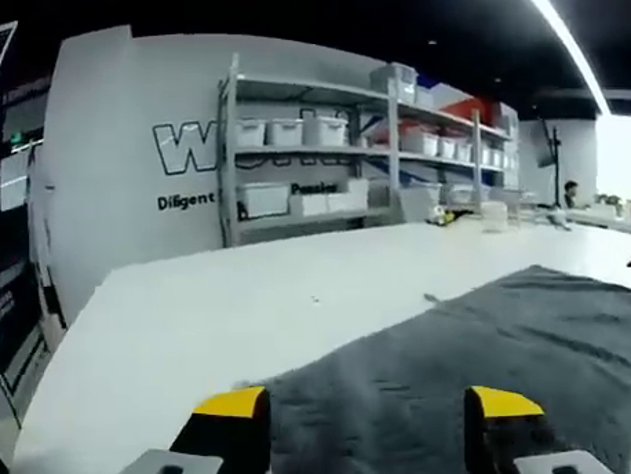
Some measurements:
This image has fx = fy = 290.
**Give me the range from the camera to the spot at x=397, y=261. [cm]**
71.4

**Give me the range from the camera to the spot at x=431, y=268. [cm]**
63.1

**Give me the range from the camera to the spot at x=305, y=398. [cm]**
23.7

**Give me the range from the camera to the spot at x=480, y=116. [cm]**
412.8

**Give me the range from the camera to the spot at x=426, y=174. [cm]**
374.8

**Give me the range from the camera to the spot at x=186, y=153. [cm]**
235.8

